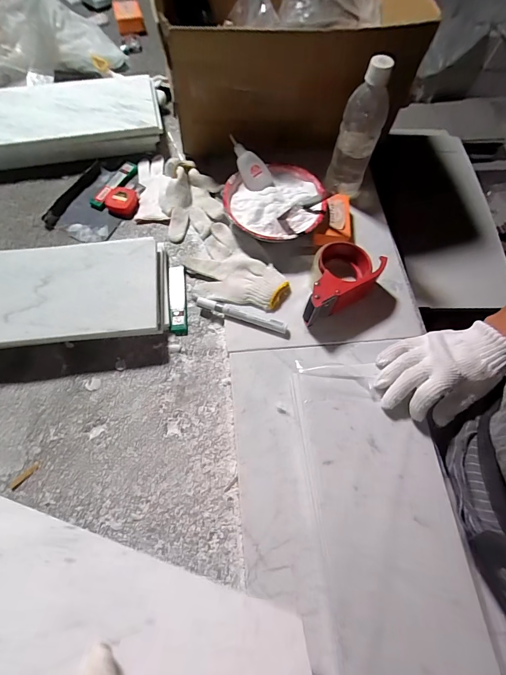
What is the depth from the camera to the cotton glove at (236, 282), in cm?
54.9
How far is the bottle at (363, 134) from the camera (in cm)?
56.0
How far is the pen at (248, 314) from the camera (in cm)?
52.3
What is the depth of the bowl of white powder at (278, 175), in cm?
57.6
